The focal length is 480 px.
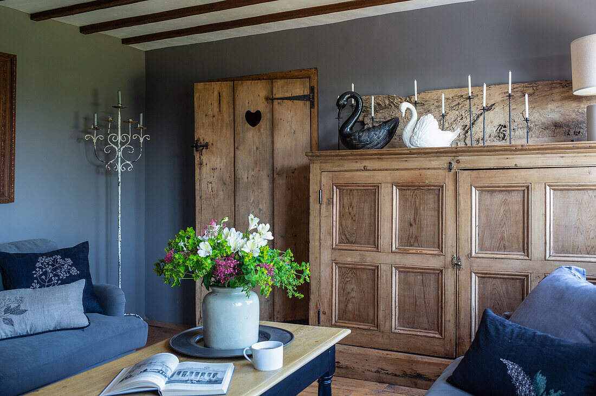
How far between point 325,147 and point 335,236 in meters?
0.81

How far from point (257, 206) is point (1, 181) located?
1.76 m

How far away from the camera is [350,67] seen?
11.6 ft

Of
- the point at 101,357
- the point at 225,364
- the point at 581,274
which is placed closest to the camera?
the point at 225,364

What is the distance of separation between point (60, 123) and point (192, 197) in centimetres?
116

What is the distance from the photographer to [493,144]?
311 centimetres

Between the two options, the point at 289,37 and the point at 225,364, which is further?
the point at 289,37

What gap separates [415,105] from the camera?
10.6 ft

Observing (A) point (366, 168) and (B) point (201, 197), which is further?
(B) point (201, 197)

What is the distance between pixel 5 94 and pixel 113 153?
3.24 feet

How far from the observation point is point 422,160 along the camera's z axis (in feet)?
9.27

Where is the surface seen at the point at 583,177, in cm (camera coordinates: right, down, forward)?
(149, -11, 251)

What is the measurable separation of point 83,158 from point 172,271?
2.53 m

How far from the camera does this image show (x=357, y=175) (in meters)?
3.00

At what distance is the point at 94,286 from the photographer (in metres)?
3.13

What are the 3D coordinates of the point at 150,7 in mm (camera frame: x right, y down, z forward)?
(-1030, -1338, 3369)

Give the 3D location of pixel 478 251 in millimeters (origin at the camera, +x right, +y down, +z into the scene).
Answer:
(1014, 300, 2707)

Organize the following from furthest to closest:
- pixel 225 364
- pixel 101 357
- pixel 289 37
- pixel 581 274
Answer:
pixel 289 37 > pixel 101 357 > pixel 581 274 > pixel 225 364

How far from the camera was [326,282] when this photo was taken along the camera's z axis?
3.04m

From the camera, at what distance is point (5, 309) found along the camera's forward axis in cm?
245

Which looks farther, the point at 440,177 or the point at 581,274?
the point at 440,177

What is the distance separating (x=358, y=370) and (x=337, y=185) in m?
1.16

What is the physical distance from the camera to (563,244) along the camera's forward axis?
255cm
